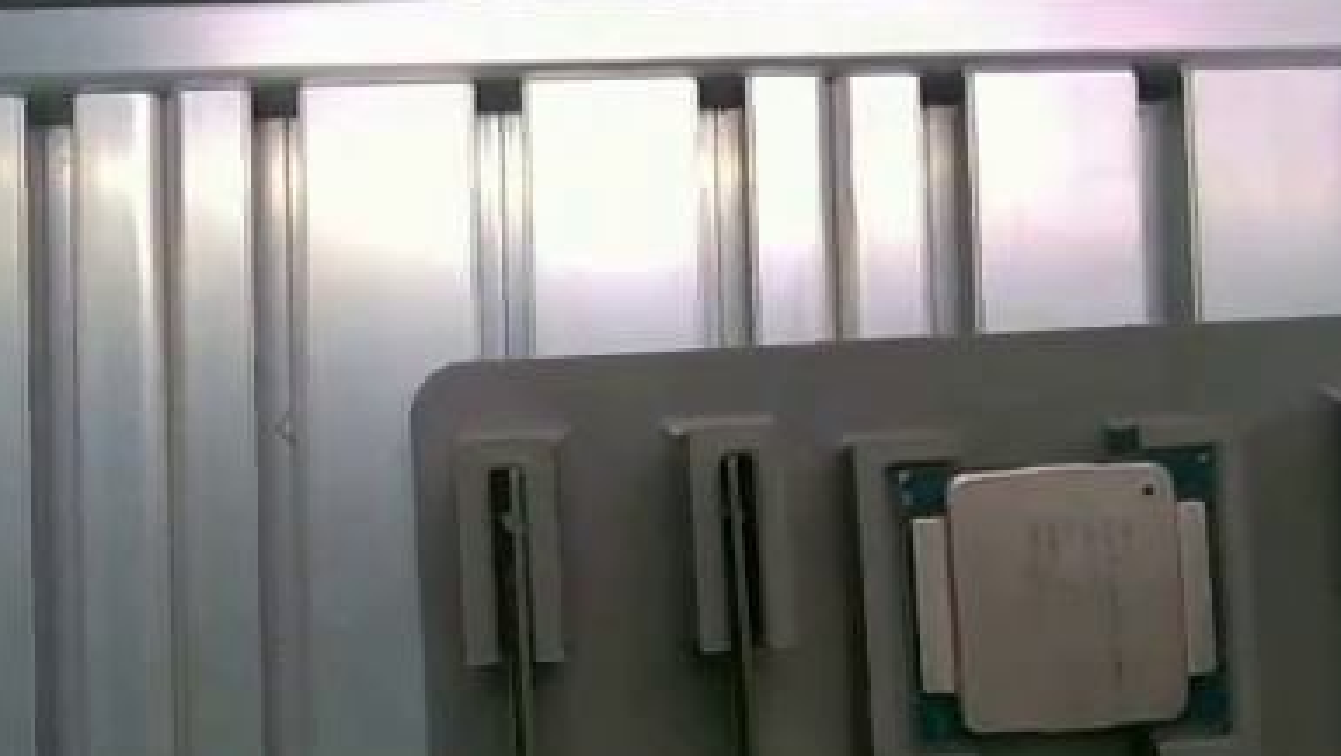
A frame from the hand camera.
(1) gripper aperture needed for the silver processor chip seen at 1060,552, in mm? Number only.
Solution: 37
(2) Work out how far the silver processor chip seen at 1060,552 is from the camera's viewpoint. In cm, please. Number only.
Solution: 22.2
